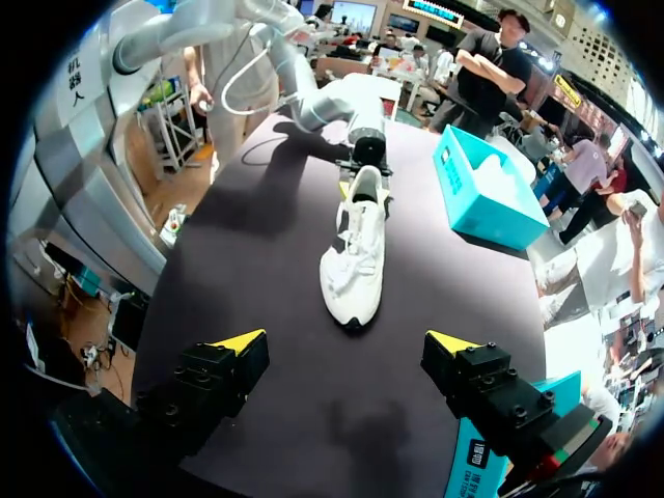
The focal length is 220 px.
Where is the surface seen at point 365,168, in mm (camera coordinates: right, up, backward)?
(37, 165, -393)

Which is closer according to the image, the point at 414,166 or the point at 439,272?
the point at 439,272

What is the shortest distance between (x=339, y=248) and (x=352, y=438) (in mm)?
327

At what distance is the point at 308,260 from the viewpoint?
1.361ft

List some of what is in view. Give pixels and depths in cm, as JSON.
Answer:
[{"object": "sneaker", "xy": [354, 249], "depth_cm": 35.4}]

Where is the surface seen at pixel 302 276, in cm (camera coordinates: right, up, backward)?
(-8.1, -3.9, -39.6)

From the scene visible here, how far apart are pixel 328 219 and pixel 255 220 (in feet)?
0.53

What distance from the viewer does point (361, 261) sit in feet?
1.13

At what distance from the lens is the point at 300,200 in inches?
19.27

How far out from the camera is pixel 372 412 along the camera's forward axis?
290 mm

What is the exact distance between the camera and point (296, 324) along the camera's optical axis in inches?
13.78

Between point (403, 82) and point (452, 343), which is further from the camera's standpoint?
point (403, 82)

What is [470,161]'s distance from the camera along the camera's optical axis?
0.68m

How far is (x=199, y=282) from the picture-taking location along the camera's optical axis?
0.35m

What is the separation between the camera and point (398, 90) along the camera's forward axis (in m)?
1.26

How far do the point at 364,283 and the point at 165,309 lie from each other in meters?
0.39

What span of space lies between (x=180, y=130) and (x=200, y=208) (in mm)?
1766

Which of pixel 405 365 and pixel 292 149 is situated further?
pixel 292 149
